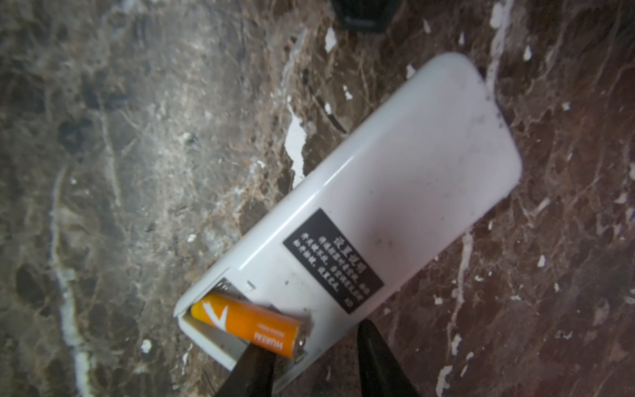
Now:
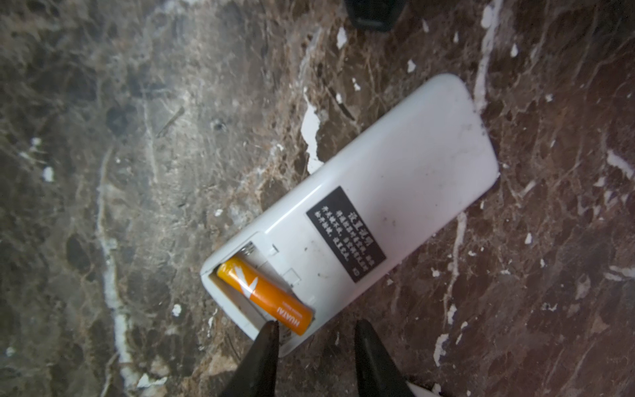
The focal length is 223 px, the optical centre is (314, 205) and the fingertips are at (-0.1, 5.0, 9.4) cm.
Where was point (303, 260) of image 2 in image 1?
[285, 294]
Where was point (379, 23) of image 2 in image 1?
[371, 22]
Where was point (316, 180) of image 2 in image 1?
[296, 200]
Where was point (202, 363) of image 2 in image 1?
out of view
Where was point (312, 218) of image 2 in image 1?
[291, 248]
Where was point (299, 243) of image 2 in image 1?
[278, 277]
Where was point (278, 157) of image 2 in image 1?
[259, 175]
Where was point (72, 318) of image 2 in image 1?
[25, 357]
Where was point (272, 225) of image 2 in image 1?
[246, 260]
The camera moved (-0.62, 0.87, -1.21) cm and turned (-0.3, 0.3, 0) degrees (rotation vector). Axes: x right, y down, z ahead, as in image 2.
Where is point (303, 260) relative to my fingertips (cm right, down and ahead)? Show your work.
Same point in image 1: (285, 294)
Lens distortion: small
Corrected for the turn = (285, 294) rotated by (0.3, -0.3, 0) degrees = (284, 293)
Parallax in y = 293 - 260 = 33 px
Pixels from centre = 293 - 205 = 88 px
Depth = (focal length × move down - pixels from centre × move ahead) / parallax = (223 × 0.87 - 88 × (-1.21)) / 33 = (194.01 - (-106.48)) / 33 = 300.49 / 33 = 9.1 cm
Right of the camera ≈ -0.4 cm
Down from the camera ≈ 2.1 cm
From the fingertips = (right, down, depth) - fingertips = (-0.4, 2.1, 9.1) - (-0.1, 5.0, 9.4) = (-0.3, -2.9, -0.3) cm
Would the fingertips close on that exact spot? no
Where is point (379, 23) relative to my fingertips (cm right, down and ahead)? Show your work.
Same point in image 1: (371, 22)
Lens distortion: small
Corrected for the turn = (371, 22) rotated by (0.3, -0.3, 0) degrees = (370, 20)
Parallax in x = 370 - 379 = -9 px, too small to triangulate
Estimated depth ≈ 7.6 cm
Right of the camera ≈ 2.2 cm
Down from the camera ≈ -5.9 cm
From the fingertips = (right, down, depth) - fingertips = (2.2, -5.9, 7.6) - (-0.1, 5.0, 9.4) = (2.3, -10.9, -1.8) cm
Would the fingertips close on that exact spot? no
